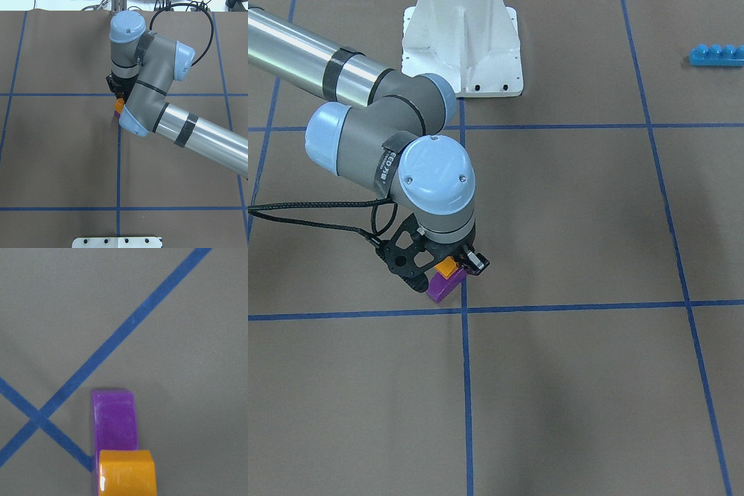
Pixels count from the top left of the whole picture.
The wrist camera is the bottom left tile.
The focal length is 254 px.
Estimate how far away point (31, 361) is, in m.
0.20
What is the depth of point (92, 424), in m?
0.21
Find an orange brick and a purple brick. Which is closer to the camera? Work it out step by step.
Orange brick: at (127, 479), depth: about 13.6 cm
Purple brick: at (114, 419), depth: about 18.1 cm
Depths: 13.6 < 18.1
Closer to the camera: orange brick
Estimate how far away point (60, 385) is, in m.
0.20
